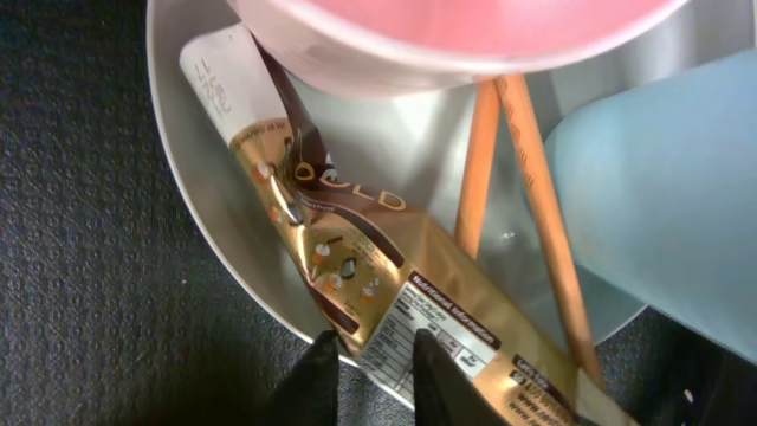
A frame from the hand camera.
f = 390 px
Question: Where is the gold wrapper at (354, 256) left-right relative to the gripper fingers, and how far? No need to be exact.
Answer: Left: 5 mm.

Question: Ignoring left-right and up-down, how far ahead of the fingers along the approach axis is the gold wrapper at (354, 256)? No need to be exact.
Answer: 6 mm.

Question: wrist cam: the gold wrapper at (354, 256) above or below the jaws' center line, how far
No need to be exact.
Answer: Up: 23 mm.

